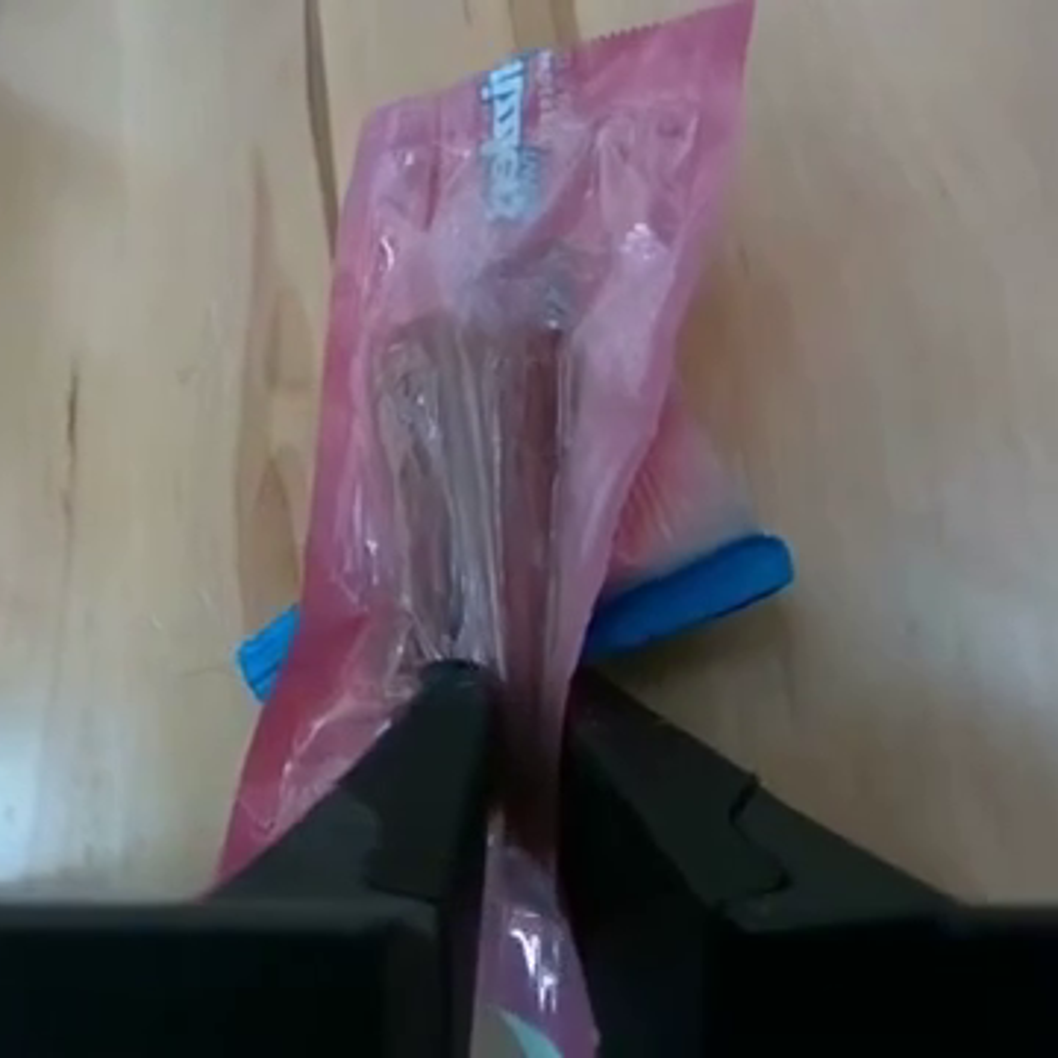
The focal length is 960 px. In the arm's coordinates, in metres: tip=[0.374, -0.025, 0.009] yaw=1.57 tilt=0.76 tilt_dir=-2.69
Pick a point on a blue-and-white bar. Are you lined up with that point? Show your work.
Blue-and-white bar: pixel (686, 598)
Spot straight below the gripper: (556, 719)
Gap right in the image ≈ 0.020 m
Gap up in the image ≈ 0.010 m
Image right, in the arm's axes = (cos(yaw), sin(yaw)) = (cos(1.57), sin(1.57)) = (0.001, 1.000)
Image up, in the arm's axes = (-sin(yaw), cos(yaw)) = (-1.000, 0.001)
Move = gap right · image right + gap up · image up = 0.020 · (0.001, 1.000) + 0.010 · (-1.000, 0.001) = (-0.010, 0.020) m
New position = tip + move = (0.374, -0.025) + (-0.010, 0.020) = (0.364, -0.005) m
Length of the move = √((-0.010)² + 0.020²) = 0.022 m
Lined up (within 0.02 m)? 0.022 ≥ 0.02, so no
